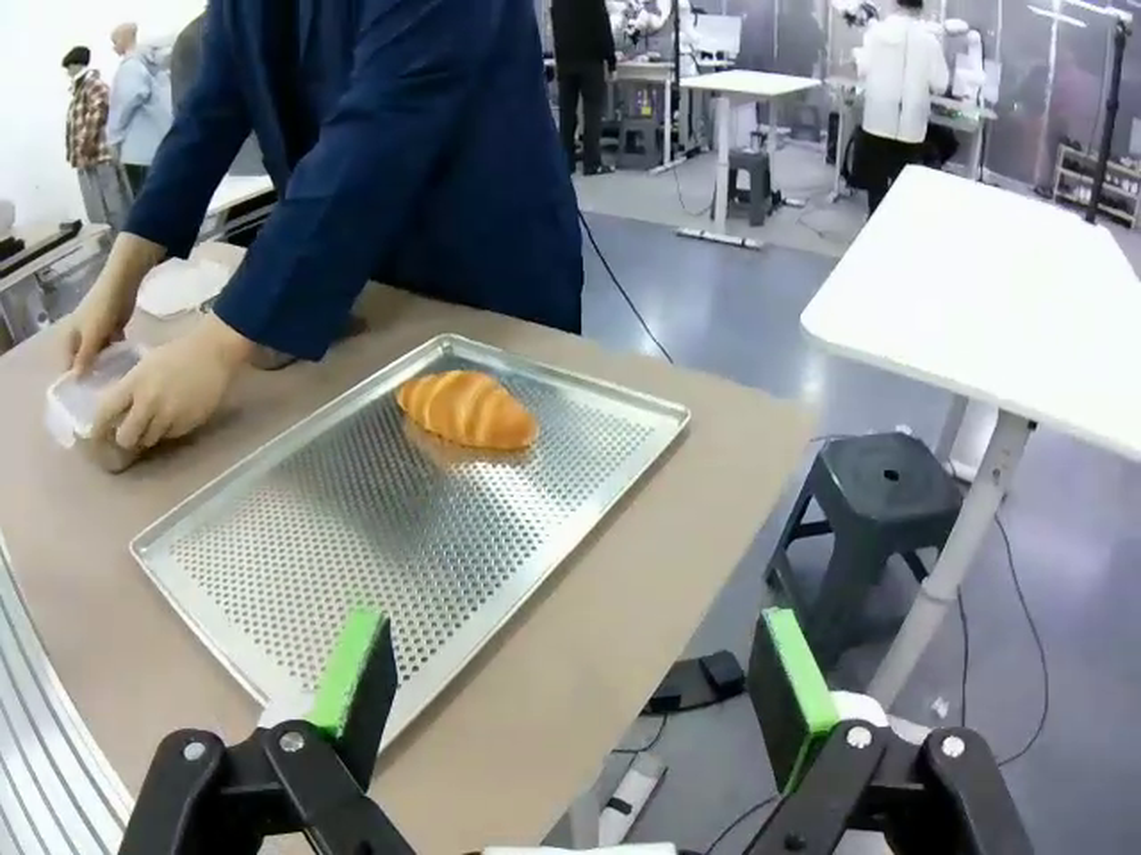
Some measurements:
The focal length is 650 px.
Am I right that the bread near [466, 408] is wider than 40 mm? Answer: Yes.
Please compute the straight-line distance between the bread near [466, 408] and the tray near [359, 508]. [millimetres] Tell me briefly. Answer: Around 121 mm, point to point.
